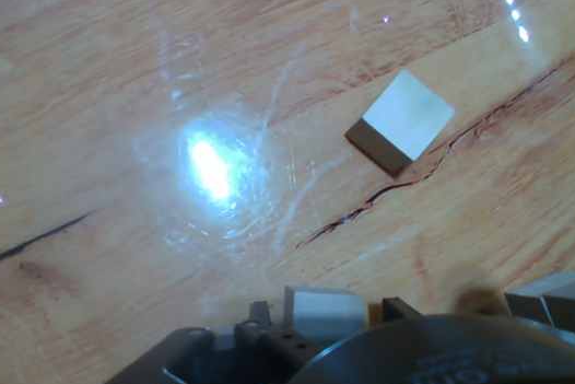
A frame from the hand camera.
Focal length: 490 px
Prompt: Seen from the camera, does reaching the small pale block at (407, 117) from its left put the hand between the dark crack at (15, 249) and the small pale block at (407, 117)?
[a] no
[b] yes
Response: b

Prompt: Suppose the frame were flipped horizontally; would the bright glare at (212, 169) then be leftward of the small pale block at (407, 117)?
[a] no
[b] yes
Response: a

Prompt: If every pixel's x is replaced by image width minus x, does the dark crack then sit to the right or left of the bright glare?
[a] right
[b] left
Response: a

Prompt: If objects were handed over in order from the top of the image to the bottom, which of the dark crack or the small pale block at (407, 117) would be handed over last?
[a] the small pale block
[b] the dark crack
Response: b

